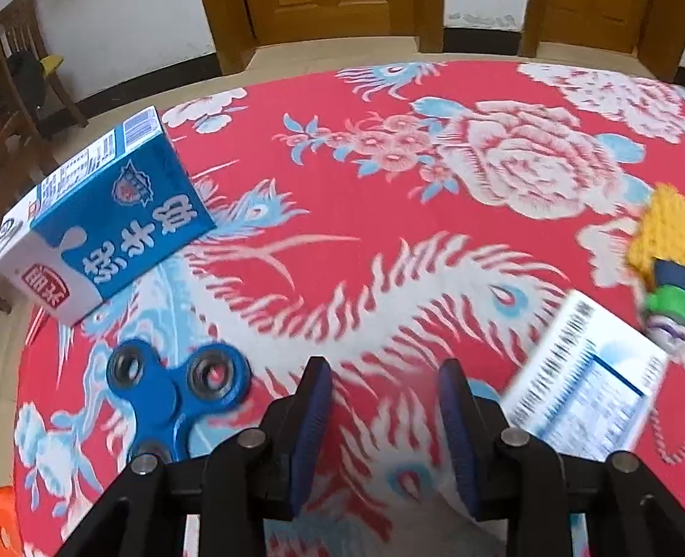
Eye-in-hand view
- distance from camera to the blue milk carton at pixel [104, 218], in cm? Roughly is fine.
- Depth: 14 cm.
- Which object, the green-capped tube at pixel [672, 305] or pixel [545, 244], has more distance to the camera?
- The farther one is pixel [545, 244].
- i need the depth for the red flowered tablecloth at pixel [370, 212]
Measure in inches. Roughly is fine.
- The depth is 7 in.
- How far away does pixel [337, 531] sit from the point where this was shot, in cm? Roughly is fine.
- Its depth is about 10 cm.
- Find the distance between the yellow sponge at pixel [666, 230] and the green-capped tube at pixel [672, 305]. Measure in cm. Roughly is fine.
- About 5 cm, straight-line.
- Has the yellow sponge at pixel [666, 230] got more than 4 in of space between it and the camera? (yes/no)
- yes
